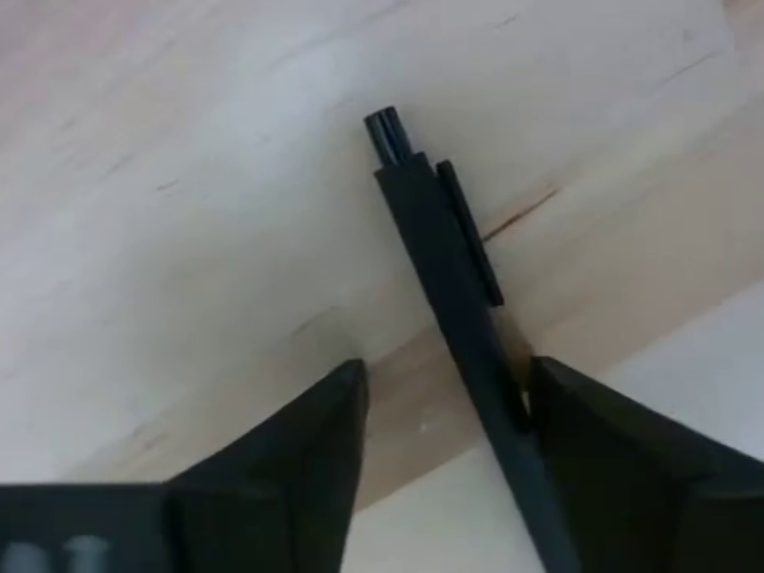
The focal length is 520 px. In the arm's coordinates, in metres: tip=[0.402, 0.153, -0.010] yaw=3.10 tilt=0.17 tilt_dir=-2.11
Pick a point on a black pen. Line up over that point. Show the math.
Black pen: pixel (443, 272)
Where the gripper would land: (444, 382)
Offset right in the image ≈ -0.002 m
Offset up in the image ≈ 0.025 m
Image right, in the arm's axes = (cos(yaw), sin(yaw)) = (cos(3.10), sin(3.10)) = (-0.999, 0.042)
Image up, in the arm's axes = (-sin(yaw), cos(yaw)) = (-0.042, -0.999)
Move = offset right · image right + offset up · image up = -0.002 · (-0.999, 0.042) + 0.025 · (-0.042, -0.999) = (0.001, -0.025) m
Target = tip + move = (0.402, 0.153) + (0.001, -0.025) = (0.403, 0.128) m
Length of the move = √(0.001² + (-0.025)²) = 0.025 m
Lined up already (within 0.02 m)? 0.025 ≥ 0.02, so no
